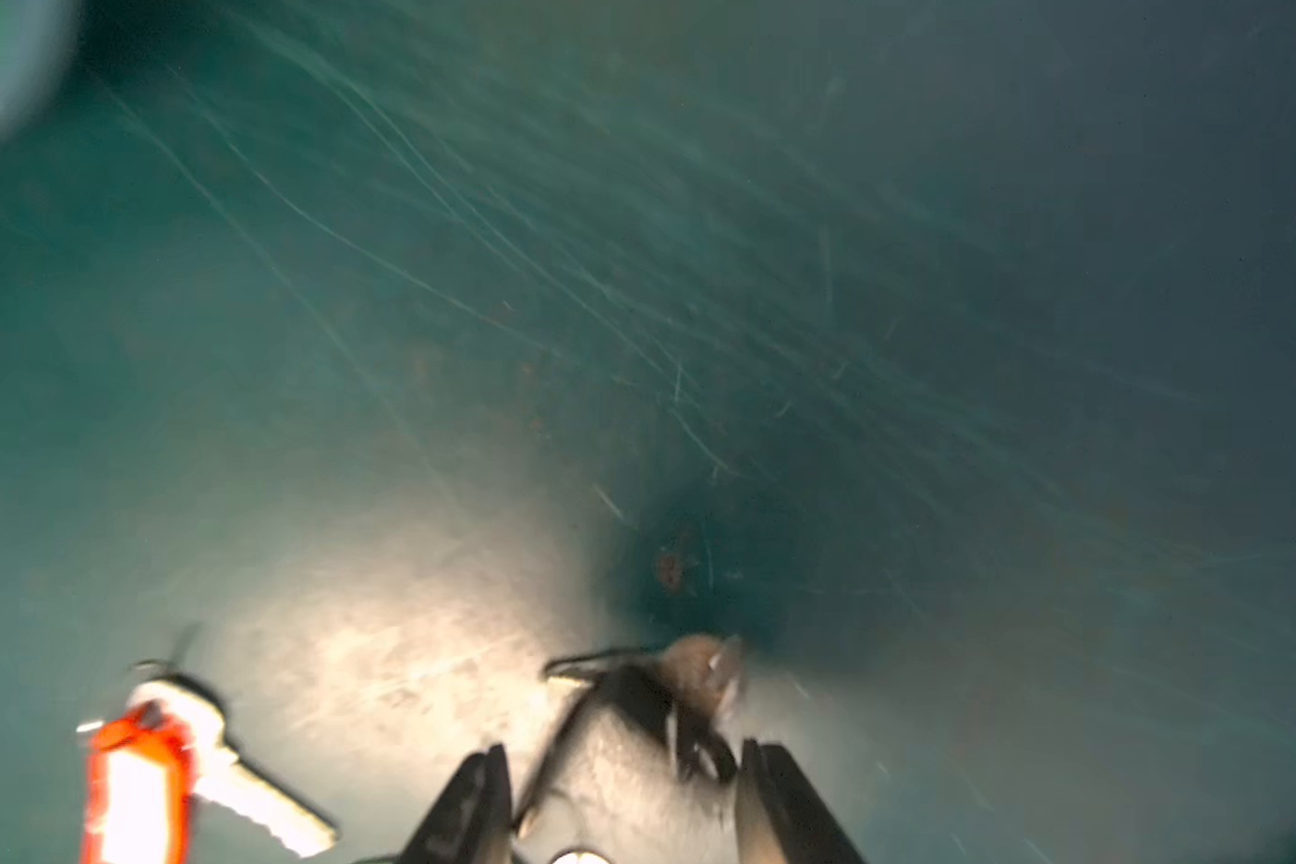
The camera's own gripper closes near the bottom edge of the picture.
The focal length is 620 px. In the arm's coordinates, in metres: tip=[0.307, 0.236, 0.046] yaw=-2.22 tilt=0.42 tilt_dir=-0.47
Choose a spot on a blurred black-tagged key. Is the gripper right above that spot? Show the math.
Blurred black-tagged key: pixel (669, 700)
Where the gripper would land: (643, 719)
Error right in the image ≈ 0.005 m
Error up in the image ≈ 0.003 m
Image right, in the arm's axes = (cos(yaw), sin(yaw)) = (cos(-2.22), sin(-2.22)) = (-0.605, -0.797)
Image up, in the arm's axes = (-sin(yaw), cos(yaw)) = (0.797, -0.605)
Move = error right × image right + error up × image up = 0.005 × (-0.605, -0.797) + 0.003 × (0.797, -0.605) = (-0.001, -0.006) m
Target = tip + move = (0.307, 0.236) + (-0.001, -0.006) = (0.306, 0.230) m
Length of the move = √((-0.001)² + (-0.006)²) = 0.006 m
Lined up (within 0.02 m)? 0.006 < 0.02, so yes
